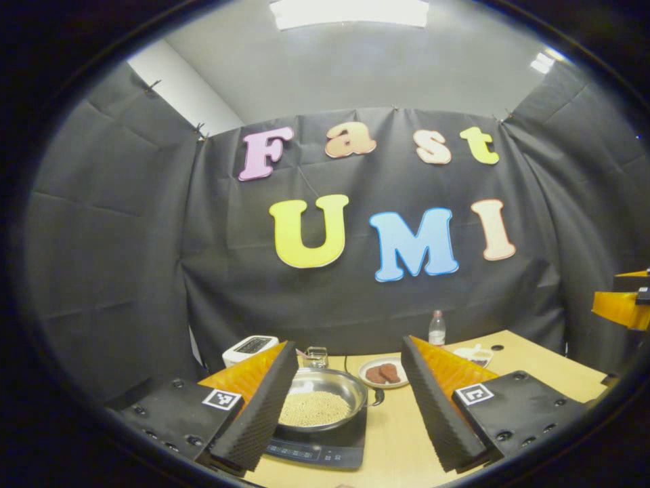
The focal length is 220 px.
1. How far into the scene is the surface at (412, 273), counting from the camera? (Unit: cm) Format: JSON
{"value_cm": 86.5}
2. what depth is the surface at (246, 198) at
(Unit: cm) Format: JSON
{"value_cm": 102.7}
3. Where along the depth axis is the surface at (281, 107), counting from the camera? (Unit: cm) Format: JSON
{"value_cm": 226.1}
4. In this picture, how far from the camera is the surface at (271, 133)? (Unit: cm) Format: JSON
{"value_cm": 111.4}
